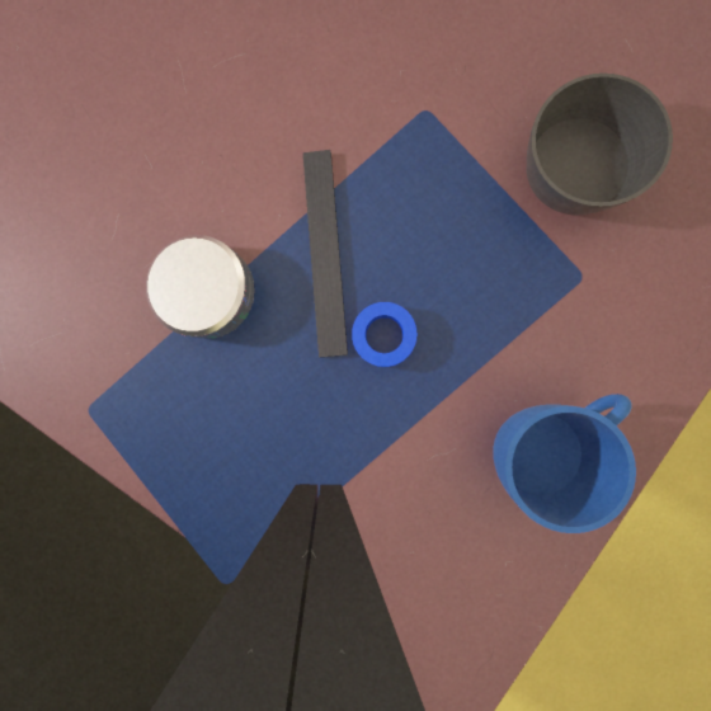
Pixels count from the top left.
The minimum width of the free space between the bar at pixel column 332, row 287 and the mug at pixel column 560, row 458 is 14 centimetres.
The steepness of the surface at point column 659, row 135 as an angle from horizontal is 83°.
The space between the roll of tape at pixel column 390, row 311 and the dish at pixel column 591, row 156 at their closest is 14 centimetres.
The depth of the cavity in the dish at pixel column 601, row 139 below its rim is 4 centimetres.
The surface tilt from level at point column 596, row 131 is 0°.
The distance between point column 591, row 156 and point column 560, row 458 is 26 centimetres.
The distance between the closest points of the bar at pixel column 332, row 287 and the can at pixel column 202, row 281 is 5 centimetres.
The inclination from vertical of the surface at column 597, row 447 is 6°.
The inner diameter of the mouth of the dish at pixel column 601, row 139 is 10 centimetres.
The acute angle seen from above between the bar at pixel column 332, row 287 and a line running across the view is 85°.
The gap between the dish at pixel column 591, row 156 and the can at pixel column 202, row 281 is 24 centimetres.
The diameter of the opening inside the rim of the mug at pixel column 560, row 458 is 8 centimetres.
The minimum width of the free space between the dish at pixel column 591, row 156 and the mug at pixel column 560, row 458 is 14 centimetres.
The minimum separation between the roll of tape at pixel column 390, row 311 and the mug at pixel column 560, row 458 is 9 centimetres.
